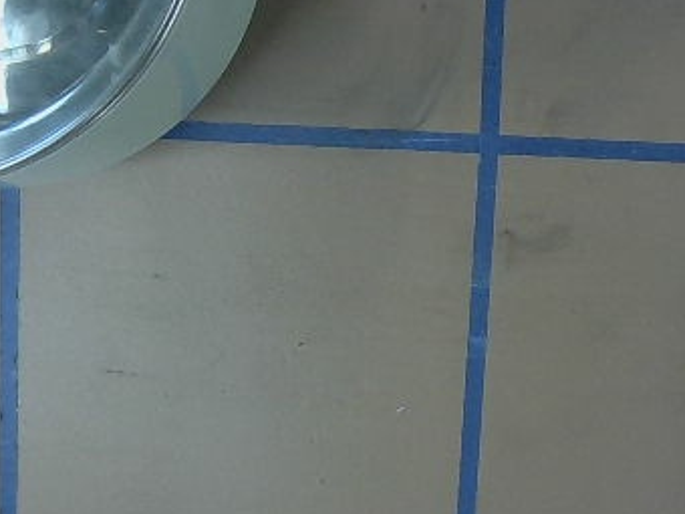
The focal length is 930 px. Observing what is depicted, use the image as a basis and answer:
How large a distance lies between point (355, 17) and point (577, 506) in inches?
11.12

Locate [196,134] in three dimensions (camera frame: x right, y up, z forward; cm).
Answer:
(-7.4, 6.3, 48.0)

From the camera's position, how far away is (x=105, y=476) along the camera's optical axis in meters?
0.515

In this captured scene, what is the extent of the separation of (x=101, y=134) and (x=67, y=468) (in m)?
0.209

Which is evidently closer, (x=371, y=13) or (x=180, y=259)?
(x=371, y=13)

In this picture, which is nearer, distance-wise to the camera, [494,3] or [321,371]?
[494,3]

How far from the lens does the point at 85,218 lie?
19.36 inches

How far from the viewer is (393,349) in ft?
1.610

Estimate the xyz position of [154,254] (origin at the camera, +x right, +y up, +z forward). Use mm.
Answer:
(-96, 2, 492)

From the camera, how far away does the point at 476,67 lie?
0.462 metres

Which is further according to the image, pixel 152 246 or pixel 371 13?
pixel 152 246

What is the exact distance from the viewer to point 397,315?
487mm

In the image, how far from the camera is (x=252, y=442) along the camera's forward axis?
505 millimetres

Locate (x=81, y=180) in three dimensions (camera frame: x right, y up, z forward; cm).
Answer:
(-13.1, 3.9, 48.7)

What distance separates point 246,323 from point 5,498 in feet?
0.525

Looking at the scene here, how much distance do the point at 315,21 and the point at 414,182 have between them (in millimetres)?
95

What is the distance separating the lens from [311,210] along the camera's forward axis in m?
0.482

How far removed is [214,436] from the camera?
1.662 ft

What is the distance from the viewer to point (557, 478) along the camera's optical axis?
1.625 ft

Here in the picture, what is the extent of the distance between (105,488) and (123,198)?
0.155m

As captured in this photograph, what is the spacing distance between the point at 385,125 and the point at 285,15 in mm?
75
